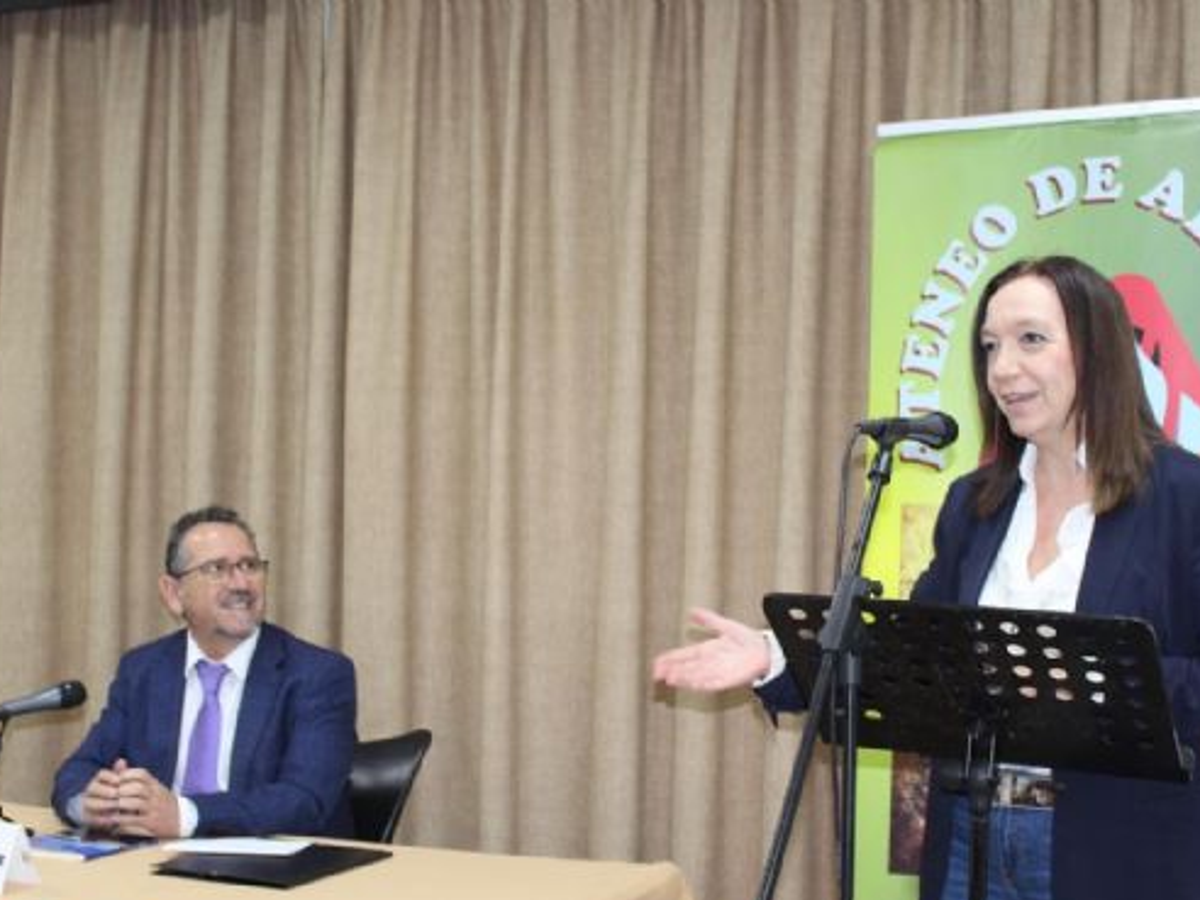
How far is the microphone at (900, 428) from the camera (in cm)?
230.9
